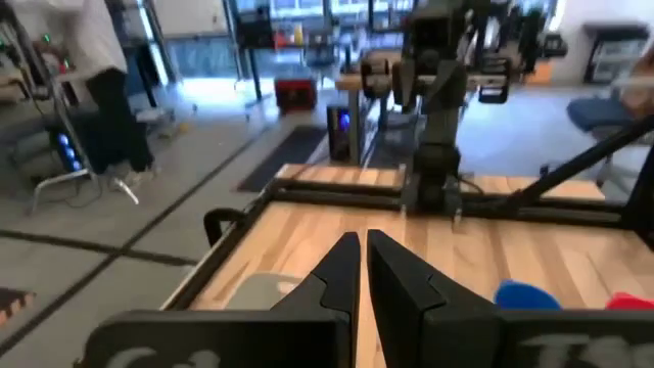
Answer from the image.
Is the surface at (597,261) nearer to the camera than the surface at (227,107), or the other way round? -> the surface at (597,261)
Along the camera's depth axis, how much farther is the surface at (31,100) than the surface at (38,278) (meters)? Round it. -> 0.8 metres
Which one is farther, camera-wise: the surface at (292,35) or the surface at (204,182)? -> the surface at (292,35)
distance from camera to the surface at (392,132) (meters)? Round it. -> 2.9 metres
